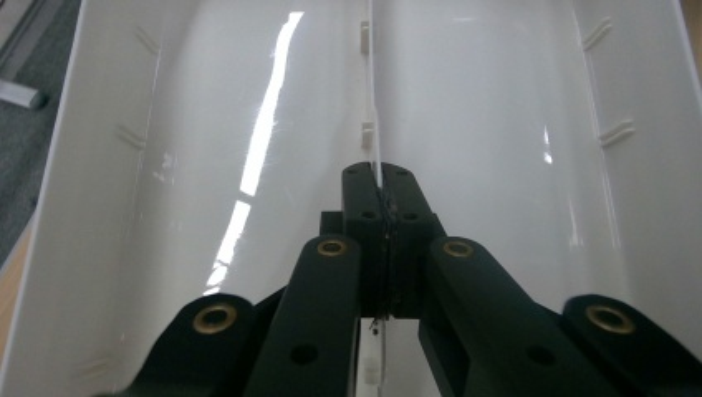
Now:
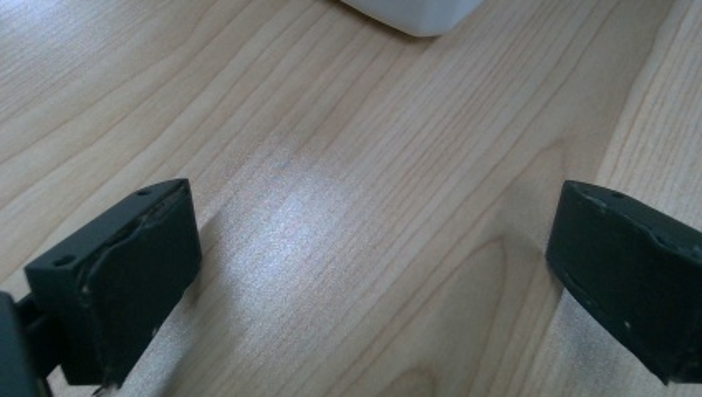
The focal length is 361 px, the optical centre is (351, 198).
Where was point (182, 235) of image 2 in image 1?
on the gripper
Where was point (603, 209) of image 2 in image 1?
on the gripper
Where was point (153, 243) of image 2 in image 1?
on the gripper
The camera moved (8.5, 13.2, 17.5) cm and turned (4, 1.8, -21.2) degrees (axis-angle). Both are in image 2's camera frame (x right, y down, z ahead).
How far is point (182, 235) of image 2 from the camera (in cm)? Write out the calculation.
Match in image 1: it moves with the camera, so can't triangulate
Estimated depth ~ 8.0 cm
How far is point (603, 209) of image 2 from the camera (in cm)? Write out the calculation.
Match in image 1: it moves with the camera, so can't triangulate
Estimated depth ~ 7.2 cm
